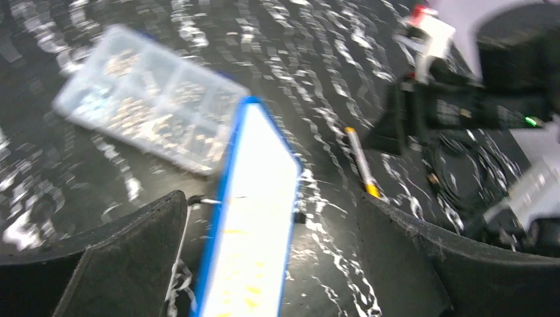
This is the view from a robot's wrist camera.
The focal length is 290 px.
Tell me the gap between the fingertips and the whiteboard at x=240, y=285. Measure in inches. 5.4 inches.
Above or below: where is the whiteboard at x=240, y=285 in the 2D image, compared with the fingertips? Below.
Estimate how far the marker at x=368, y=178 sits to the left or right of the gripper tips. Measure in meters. Right: 0.157 meters.
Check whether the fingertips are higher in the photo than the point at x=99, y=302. Yes.
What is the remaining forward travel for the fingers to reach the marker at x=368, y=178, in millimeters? 199 millimeters.
